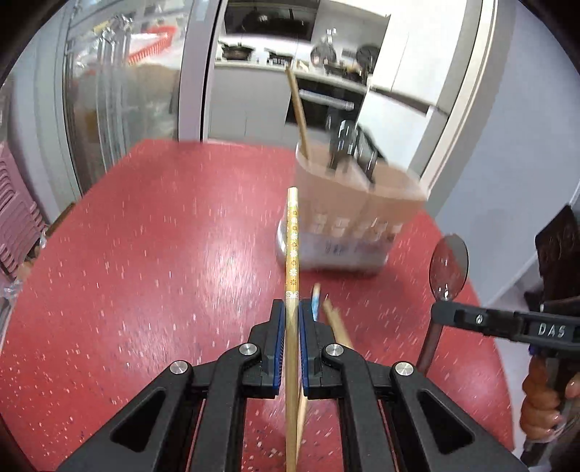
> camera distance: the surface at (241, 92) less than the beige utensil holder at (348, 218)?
no
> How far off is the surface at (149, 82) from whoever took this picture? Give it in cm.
45.2 centimeters
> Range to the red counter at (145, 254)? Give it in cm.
24.2 centimeters
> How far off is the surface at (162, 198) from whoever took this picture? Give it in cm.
32.2 centimeters
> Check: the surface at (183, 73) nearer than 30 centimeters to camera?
no
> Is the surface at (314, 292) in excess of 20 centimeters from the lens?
yes
